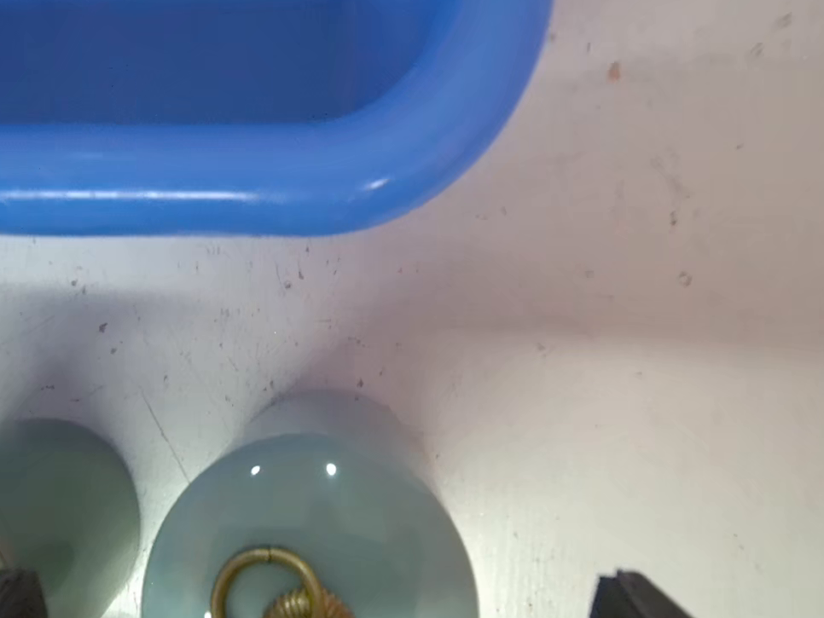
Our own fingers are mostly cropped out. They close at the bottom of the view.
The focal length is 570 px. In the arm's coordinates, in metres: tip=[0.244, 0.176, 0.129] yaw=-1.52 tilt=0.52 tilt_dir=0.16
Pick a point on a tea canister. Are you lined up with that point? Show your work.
Tea canister: pixel (379, 568)
Spot straight below the gripper: (343, 530)
Error right in the image ≈ 0.008 m
Error up in the image ≈ -0.008 m
Image right, in the arm's axes = (cos(yaw), sin(yaw)) = (cos(-1.52), sin(-1.52)) = (0.051, -0.999)
Image up, in the arm's axes = (-sin(yaw), cos(yaw)) = (0.999, 0.051)
Move = error right × image right + error up × image up = 0.008 × (0.051, -0.999) + (-0.008) × (0.999, 0.051) = (-0.008, -0.008) m
New position = tip + move = (0.244, 0.176) + (-0.008, -0.008) = (0.236, 0.168) m
Distance to move = √((-0.008)² + (-0.008)²) = 0.011 m
Lined up (within 0.02 m)? 0.011 < 0.02, so yes
